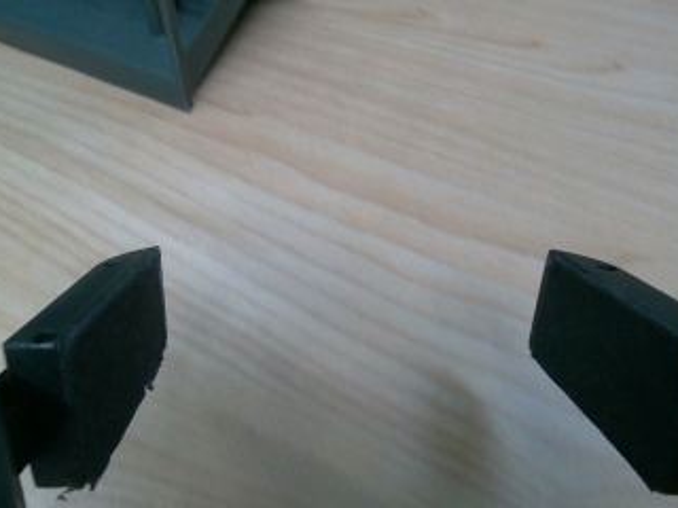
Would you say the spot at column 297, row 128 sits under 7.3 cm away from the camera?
no

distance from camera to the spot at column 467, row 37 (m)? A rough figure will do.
It's about 0.20 m away.

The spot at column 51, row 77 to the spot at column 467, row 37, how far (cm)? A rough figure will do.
Best guess: 17 cm.

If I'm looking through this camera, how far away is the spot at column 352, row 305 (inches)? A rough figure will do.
It's roughly 5 in from the lens.

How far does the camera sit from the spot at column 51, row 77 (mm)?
I'd estimate 173 mm.

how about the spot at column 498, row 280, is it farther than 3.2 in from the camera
yes

